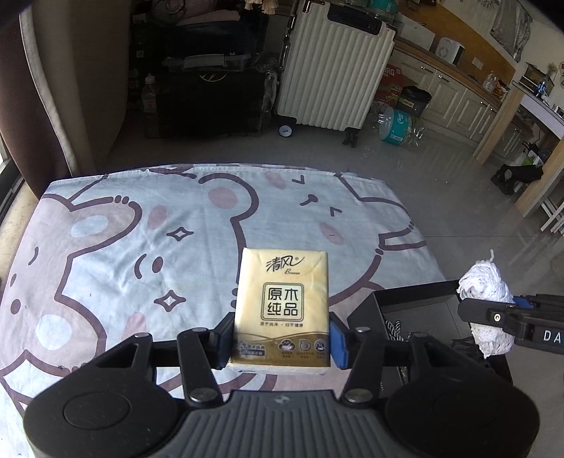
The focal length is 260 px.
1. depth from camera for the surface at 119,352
Maybe 7.8 cm.
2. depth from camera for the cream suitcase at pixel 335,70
Maybe 71.2 cm.
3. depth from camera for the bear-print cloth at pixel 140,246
Maybe 31.5 cm.
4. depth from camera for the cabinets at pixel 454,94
Maybe 125.3 cm.
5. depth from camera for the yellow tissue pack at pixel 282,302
Maybe 13.6 cm.
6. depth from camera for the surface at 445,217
Maybe 83.4 cm.
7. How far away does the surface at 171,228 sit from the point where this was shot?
34.3 cm, roughly.
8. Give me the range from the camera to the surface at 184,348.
Maybe 8.5 cm.
